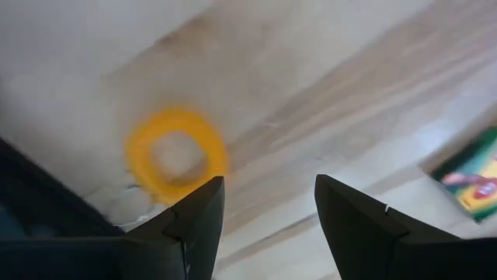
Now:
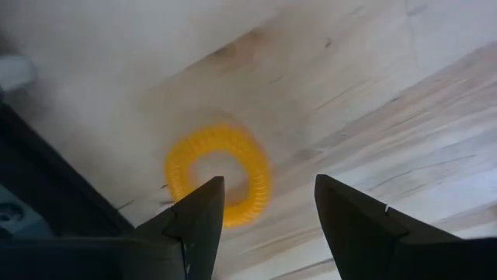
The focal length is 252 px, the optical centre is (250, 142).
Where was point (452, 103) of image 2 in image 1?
[376, 76]
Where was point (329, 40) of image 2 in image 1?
[264, 25]
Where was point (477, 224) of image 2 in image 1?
[410, 180]
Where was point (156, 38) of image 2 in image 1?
[103, 29]
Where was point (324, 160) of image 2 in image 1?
[273, 134]
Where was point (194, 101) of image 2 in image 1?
[147, 87]
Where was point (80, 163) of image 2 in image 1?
[39, 156]
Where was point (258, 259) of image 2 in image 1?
[226, 232]
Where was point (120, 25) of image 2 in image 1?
[65, 17]
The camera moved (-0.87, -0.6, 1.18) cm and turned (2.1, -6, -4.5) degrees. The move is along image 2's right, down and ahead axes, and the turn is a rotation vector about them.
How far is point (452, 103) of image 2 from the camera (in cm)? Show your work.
Same point in image 1: (376, 76)
Lens distortion: small
Corrected for the turn = (376, 76) rotated by (-2.1, 6, 4.5) degrees = (414, 94)
Disparity in x = 414 - 452 = -38 px
Pixels from centre = 414 - 250 = 164 px
Depth = (focal length * move right - pixels from centre * move ahead) / disparity = (252 * (-0.87) - 164 * 1.18) / (-38) = (-219.24 - 193.52) / (-38) = -412.76 / (-38) = 10.9 cm
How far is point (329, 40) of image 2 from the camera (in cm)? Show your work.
Same point in image 1: (264, 25)
Lens distortion: small
Corrected for the turn = (264, 25) rotated by (-2.1, 6, 4.5) degrees = (299, 37)
Disparity in x = 299 - 329 = -30 px
Pixels from centre = 299 - 250 = 49 px
Depth = (focal length * move right - pixels from centre * move ahead) / disparity = (252 * (-0.87) - 49 * 1.18) / (-30) = (-219.24 - 57.82) / (-30) = -277.06 / (-30) = 9.2 cm
